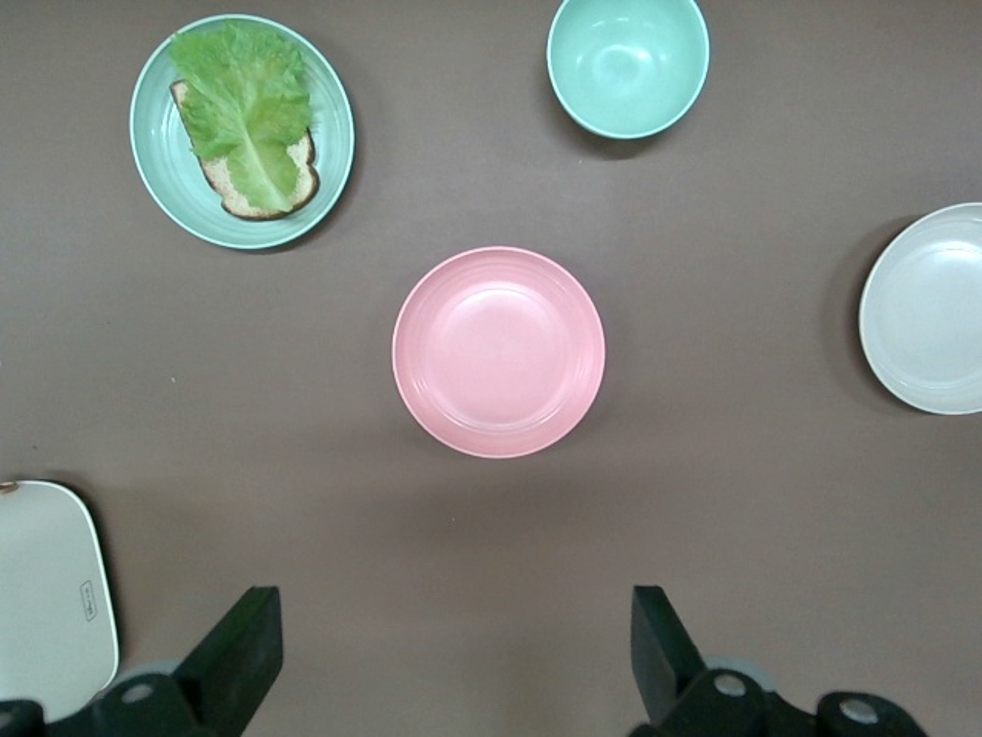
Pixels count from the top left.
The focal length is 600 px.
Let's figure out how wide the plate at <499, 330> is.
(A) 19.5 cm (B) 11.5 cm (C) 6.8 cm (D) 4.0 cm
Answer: A
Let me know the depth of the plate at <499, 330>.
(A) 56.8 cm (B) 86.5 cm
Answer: A
